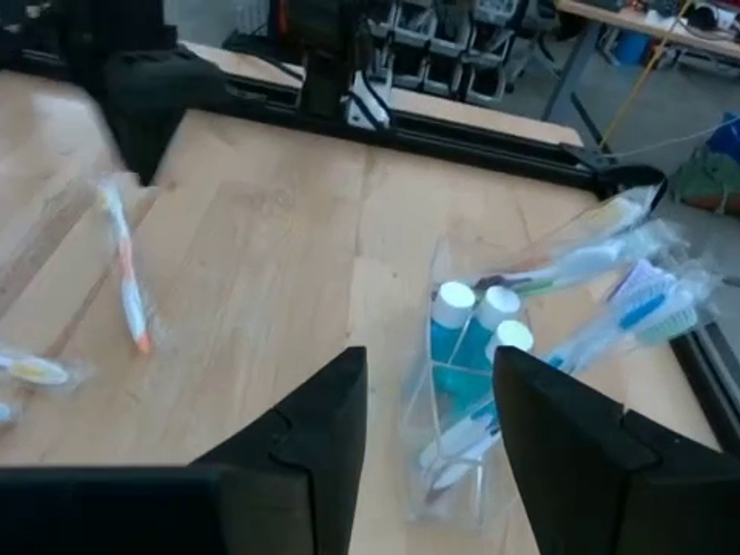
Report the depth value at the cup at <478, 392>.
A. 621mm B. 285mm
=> B
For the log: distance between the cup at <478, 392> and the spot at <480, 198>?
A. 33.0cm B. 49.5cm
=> A
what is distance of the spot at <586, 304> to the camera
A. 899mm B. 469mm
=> B
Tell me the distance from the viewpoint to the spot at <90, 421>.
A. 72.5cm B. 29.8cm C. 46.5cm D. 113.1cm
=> B
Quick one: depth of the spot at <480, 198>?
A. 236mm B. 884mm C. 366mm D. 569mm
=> D
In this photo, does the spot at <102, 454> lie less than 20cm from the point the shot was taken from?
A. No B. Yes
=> A
